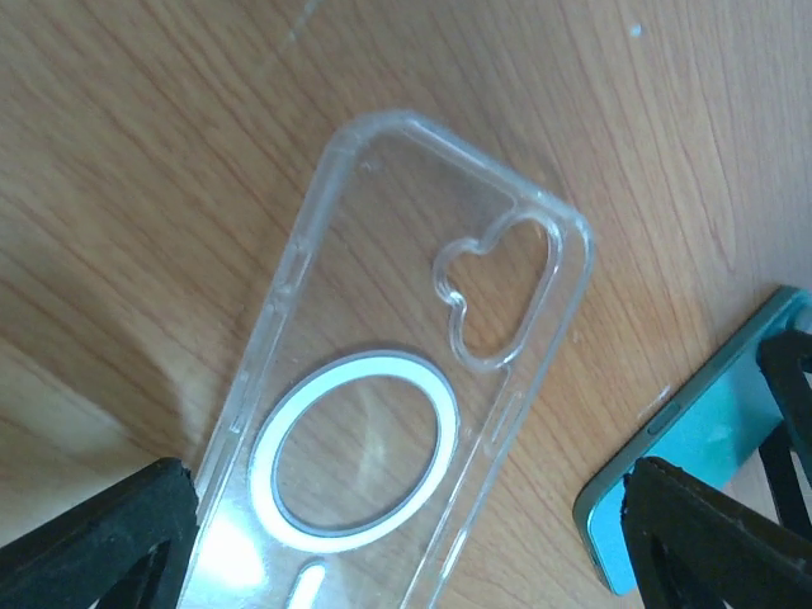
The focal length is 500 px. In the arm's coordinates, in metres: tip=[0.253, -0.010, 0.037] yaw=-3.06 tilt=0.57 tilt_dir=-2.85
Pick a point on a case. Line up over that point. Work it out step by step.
Case: at (343, 487)
Spot straight below the gripper: (343, 418)
Offset right in the image ≈ -0.002 m
Offset up in the image ≈ -0.020 m
Image right, in the arm's axes = (cos(yaw), sin(yaw)) = (cos(-3.06), sin(-3.06)) = (-0.997, -0.082)
Image up, in the arm's axes = (-sin(yaw), cos(yaw)) = (0.082, -0.997)
Move = offset right · image right + offset up · image up = -0.002 · (-0.997, -0.082) + (-0.020) · (0.082, -0.997) = (0.000, 0.020) m
Goal = tip + move = (0.253, -0.010) + (0.000, 0.020) = (0.253, 0.010) m
Distance to move = √(0.000² + 0.020²) = 0.02000 m
Already lined up (within 0.02 m)? 0.02000 ≥ 0.02, so no
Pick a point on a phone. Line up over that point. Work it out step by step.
Phone: at (723, 412)
Spot straight below the gripper: (343, 418)
Offset right in the image ≈ 0.169 m
Offset up in the image ≈ -0.048 m
Image right, in the arm's axes = (cos(yaw), sin(yaw)) = (cos(-3.06), sin(-3.06)) = (-0.997, -0.082)
Image up, in the arm's axes = (-sin(yaw), cos(yaw)) = (0.082, -0.997)
Move = offset right · image right + offset up · image up = 0.169 · (-0.997, -0.082) + (-0.048) · (0.082, -0.997) = (-0.172, 0.034) m
Goal = tip + move = (0.253, -0.010) + (-0.172, 0.034) = (0.081, 0.024) m
Distance to move = √((-0.172)² + 0.034²) = 0.175 m
Already lined up (within 0.02 m)? 0.175 ≥ 0.02, so no
